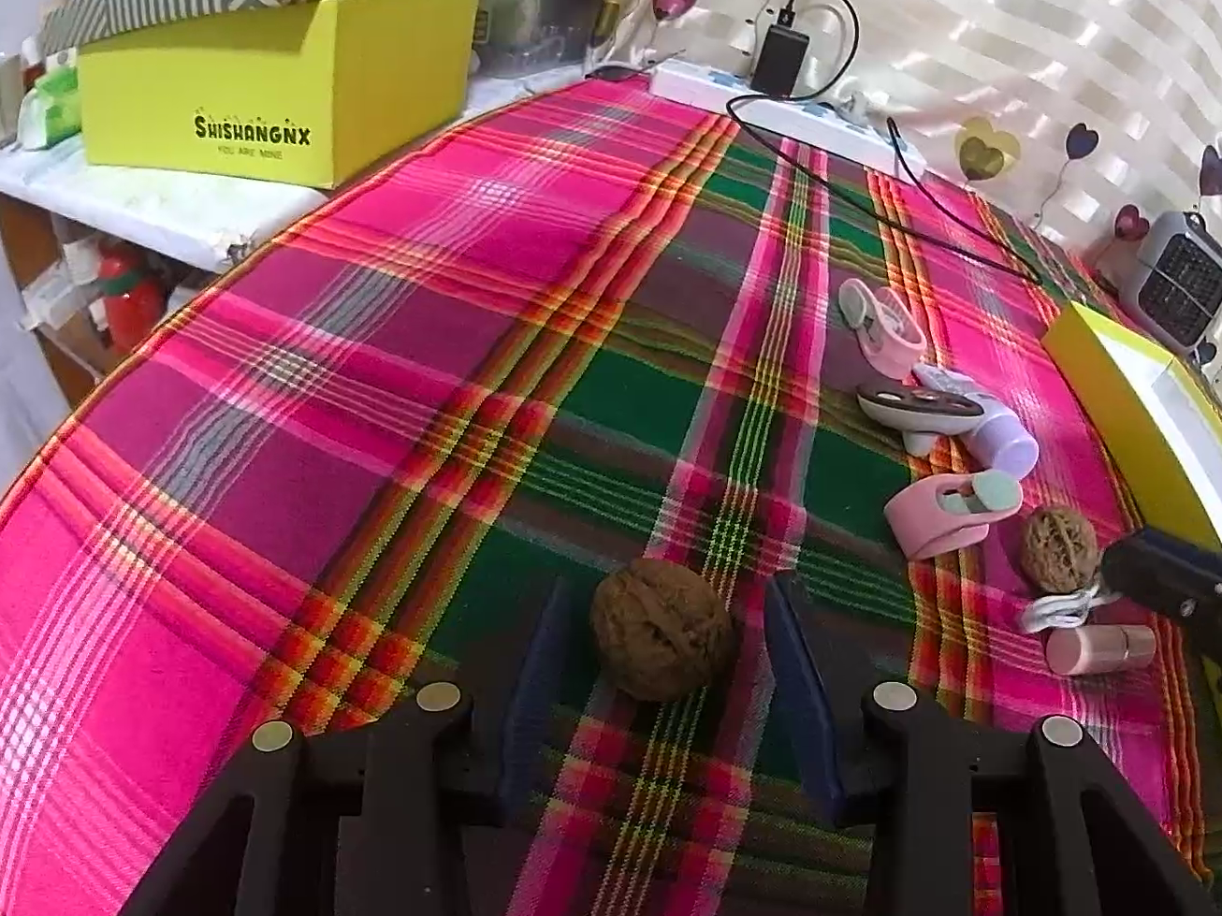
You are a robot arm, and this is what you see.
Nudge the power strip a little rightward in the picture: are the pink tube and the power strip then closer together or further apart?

closer together

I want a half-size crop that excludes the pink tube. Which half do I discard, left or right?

right

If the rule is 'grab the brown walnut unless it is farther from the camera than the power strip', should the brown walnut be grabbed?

yes

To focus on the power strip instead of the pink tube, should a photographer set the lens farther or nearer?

farther

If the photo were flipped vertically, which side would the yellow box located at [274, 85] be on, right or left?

left

